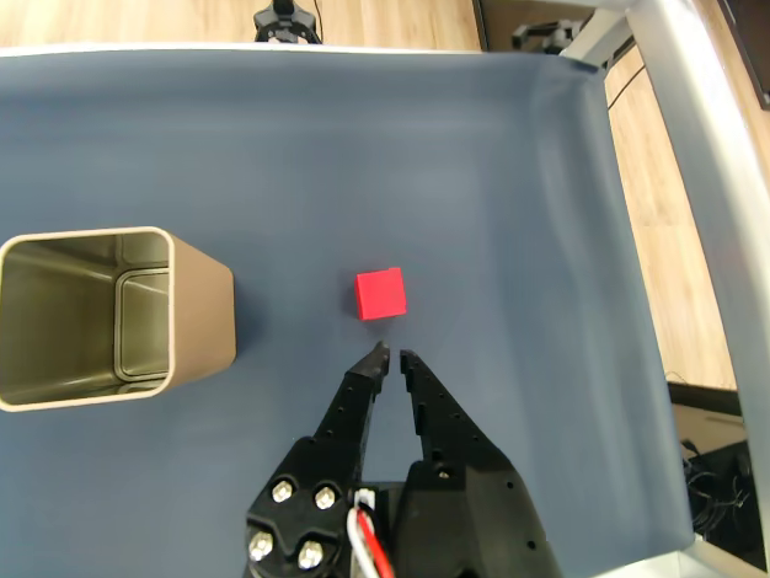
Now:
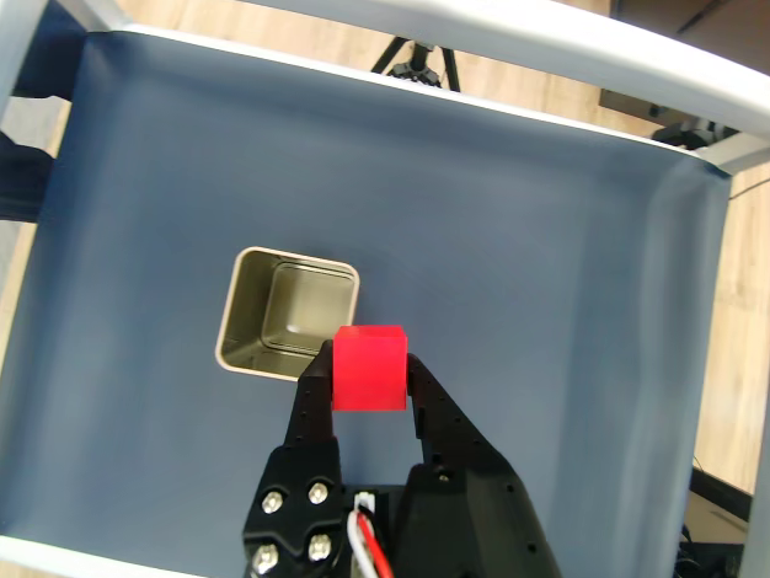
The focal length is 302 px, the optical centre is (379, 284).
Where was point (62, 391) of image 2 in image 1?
out of view
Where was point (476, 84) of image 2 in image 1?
hidden
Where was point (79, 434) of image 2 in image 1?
out of view
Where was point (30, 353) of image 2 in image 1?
out of view
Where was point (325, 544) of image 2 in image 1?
on the gripper
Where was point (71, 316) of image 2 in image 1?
out of view
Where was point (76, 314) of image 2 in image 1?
out of view
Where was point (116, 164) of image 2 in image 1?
out of view
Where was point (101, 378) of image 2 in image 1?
out of view
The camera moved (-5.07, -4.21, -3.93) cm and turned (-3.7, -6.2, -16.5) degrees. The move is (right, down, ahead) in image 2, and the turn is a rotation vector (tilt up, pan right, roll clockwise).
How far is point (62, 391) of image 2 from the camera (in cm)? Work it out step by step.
In image 1: out of view, so can't triangulate
Estimated depth ~ 24.6 cm
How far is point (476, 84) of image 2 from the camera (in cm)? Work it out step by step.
In image 1: hidden, so can't triangulate
Estimated depth ~ 99.4 cm
